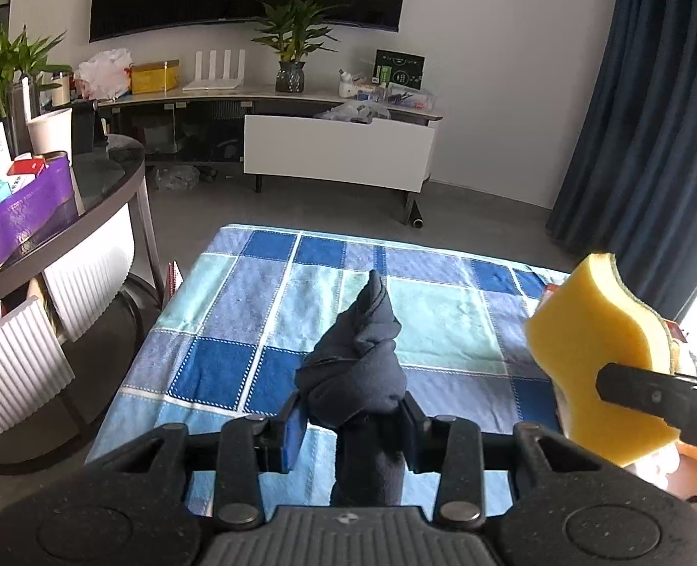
Input: Tell me which of the bench @ (272, 294) and the spot at (456, 463) sits nearer to the lens. Reply in plain English.
Output: Of the bench @ (272, 294) and the spot at (456, 463), the shallower in depth is the spot at (456, 463).
Input: Estimate the distance between the camera and the sock @ (357, 359). Answer in centimetres. A rough figure will do. Reply in plain English.
Output: The camera is separated from the sock @ (357, 359) by 13 centimeters.
Input: Along the viewing direction, how far away is the spot at (176, 170), in centimetres? A rough figure will do. Reply in plain English.
Output: The spot at (176, 170) has a depth from the camera of 142 centimeters.
Input: Give me the depth of the spot at (274, 357). Answer in centimetres. A rough figure will do. Reply in plain English.
Output: The image puts the spot at (274, 357) at a depth of 31 centimeters.
